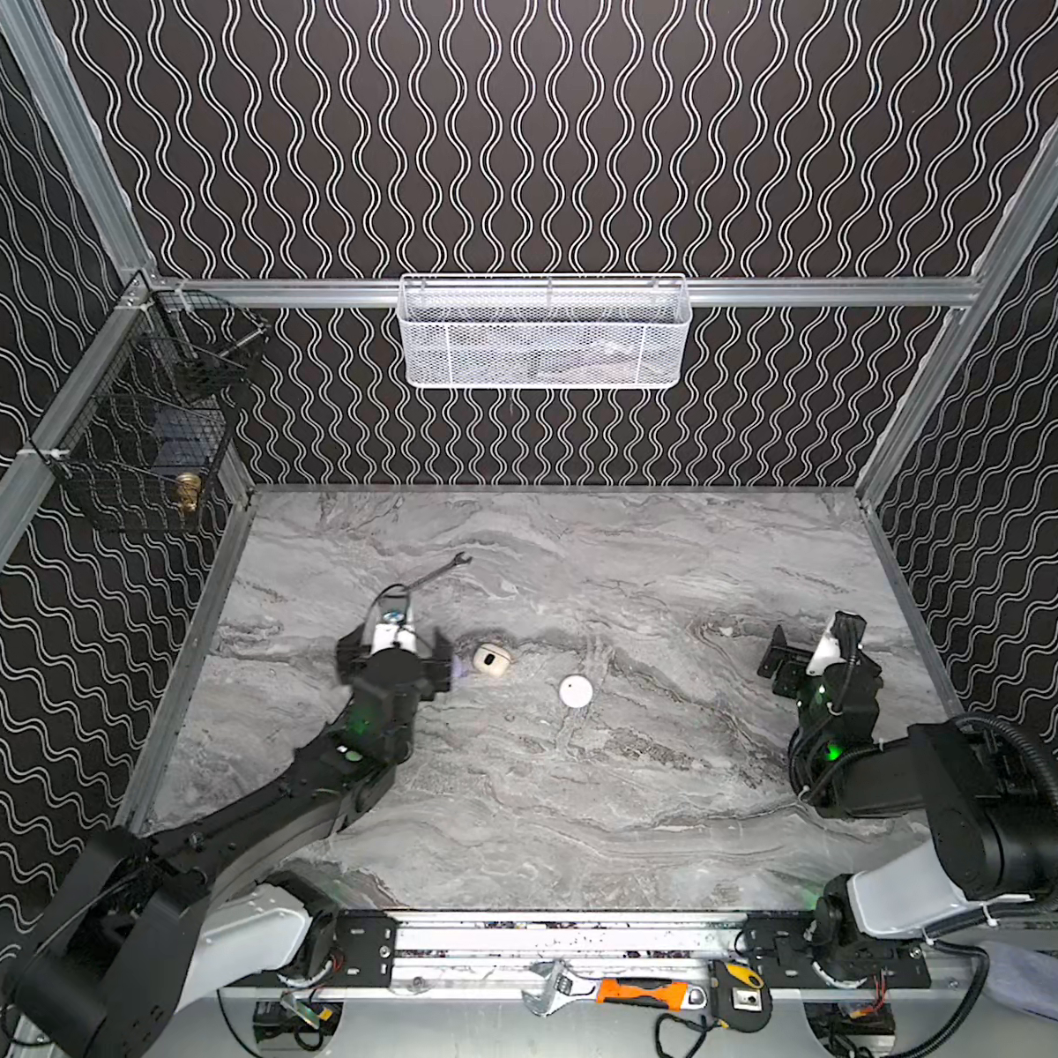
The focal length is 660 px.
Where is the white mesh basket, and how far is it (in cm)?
(495, 329), 61.1 cm
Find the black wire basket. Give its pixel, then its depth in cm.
(147, 447), 95.7 cm
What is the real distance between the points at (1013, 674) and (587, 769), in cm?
58.9
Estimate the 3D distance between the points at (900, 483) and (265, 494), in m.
1.168
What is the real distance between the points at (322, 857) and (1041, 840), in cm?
73.8
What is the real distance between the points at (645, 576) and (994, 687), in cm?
51.5
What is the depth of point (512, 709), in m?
0.958
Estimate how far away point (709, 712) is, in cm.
95.3
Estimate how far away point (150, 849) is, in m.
0.458
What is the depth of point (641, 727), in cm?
94.3
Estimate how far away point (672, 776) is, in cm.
89.9
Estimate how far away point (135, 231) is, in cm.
87.8
